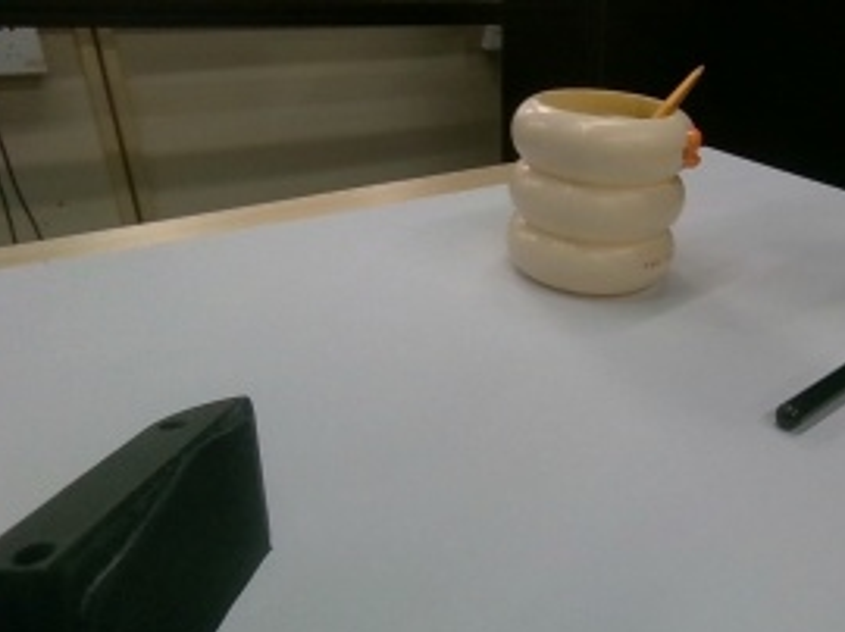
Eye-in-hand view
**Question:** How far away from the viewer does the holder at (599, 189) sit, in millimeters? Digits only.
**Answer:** 361

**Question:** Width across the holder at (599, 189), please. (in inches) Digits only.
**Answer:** 3.7

